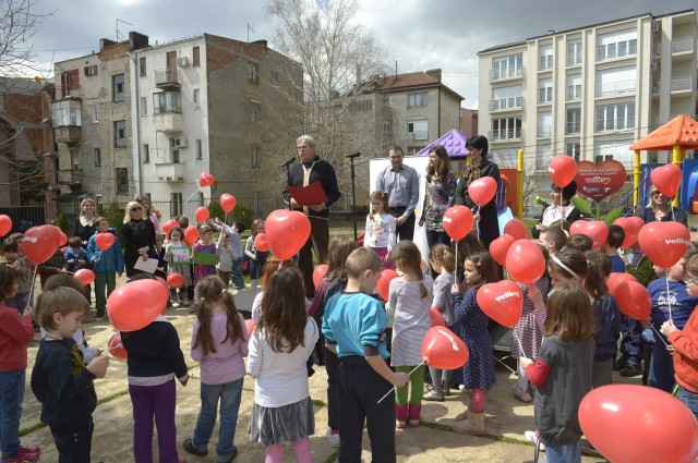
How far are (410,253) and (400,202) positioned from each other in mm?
3345

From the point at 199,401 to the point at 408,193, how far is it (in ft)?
12.5

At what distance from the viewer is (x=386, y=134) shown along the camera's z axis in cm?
3997

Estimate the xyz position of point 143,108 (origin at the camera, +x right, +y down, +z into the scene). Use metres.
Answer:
(-14.50, -8.69, 33.16)

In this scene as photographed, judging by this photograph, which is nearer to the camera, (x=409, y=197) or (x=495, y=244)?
(x=495, y=244)

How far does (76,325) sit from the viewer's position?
2785 millimetres

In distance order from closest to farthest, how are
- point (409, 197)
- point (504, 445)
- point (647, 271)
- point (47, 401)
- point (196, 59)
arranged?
point (47, 401) → point (504, 445) → point (647, 271) → point (409, 197) → point (196, 59)

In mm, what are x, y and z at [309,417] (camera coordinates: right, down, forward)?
(-241, 1129, 2846)

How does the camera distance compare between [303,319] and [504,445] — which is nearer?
[303,319]

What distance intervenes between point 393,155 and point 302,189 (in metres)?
1.70

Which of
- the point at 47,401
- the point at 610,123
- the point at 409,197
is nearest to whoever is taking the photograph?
the point at 47,401

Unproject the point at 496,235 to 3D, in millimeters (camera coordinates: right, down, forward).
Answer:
(1840, 54, 5852)

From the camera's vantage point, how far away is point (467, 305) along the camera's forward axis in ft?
12.2

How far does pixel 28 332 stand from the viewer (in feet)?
10.7

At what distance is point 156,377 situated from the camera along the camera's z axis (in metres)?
2.92

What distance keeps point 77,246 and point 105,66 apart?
105ft

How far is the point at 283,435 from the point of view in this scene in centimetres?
276

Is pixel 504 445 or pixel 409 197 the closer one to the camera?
pixel 504 445

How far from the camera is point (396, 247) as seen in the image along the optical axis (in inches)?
133

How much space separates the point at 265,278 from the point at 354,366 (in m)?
1.02

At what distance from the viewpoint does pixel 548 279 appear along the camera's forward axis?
14.6 feet

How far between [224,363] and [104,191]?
118 ft

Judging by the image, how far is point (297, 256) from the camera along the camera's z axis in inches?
232
